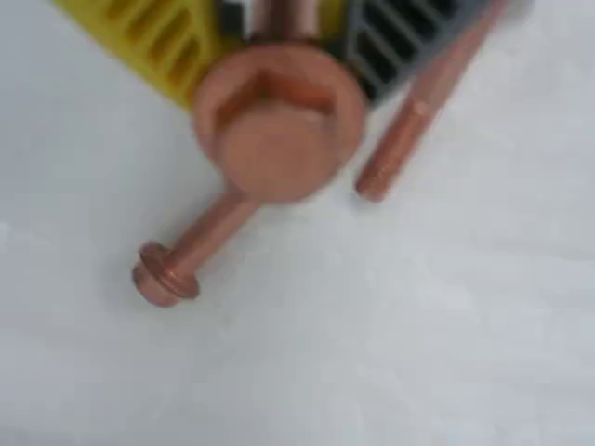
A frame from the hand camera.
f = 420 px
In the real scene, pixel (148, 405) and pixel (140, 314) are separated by 2 inches, point to point.
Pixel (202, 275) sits 9 inches from the camera.
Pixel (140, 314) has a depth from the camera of 9 inches.
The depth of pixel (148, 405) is 8 inches.
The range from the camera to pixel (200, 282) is 9 inches.
